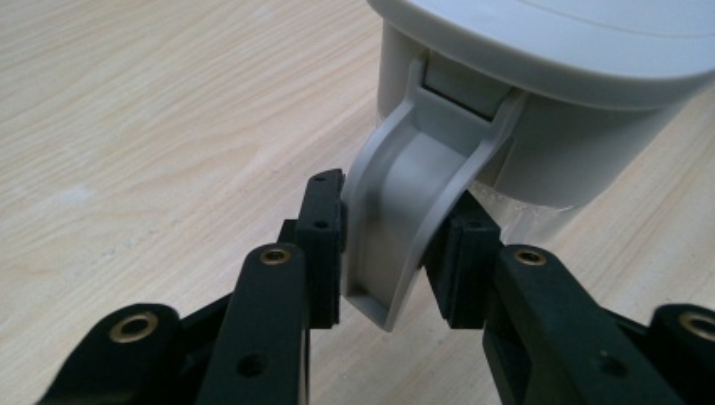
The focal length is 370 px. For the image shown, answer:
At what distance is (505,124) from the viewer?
0.213ft

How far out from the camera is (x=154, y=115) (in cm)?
20.9

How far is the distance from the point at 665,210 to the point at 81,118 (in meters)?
0.310

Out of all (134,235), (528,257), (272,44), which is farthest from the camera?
(272,44)

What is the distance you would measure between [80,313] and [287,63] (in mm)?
172

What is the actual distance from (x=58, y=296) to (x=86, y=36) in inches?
7.50

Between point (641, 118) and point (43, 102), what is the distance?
0.940 ft

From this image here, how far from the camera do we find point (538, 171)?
7.4 cm

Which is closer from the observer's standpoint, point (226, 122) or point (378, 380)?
point (378, 380)

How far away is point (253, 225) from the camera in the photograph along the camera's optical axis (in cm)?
17.1

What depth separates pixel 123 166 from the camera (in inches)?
7.49

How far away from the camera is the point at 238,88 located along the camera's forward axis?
22.0cm

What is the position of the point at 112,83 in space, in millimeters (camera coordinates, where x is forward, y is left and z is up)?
(224, 152, 74)

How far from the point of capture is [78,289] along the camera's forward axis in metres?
0.156

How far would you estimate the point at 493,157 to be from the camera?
7.5 cm

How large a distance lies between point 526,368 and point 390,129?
0.052 meters

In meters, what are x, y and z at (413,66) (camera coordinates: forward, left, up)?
(0.070, -0.011, 0.026)

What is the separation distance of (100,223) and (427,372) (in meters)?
0.162

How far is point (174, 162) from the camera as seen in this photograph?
0.627 feet

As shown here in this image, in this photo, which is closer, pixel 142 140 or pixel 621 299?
pixel 621 299

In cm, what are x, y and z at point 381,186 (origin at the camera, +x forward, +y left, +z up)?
(7.9, -0.5, 0.4)

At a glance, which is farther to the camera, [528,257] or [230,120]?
[230,120]

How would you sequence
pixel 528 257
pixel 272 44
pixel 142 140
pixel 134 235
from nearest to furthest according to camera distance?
pixel 528 257
pixel 134 235
pixel 142 140
pixel 272 44
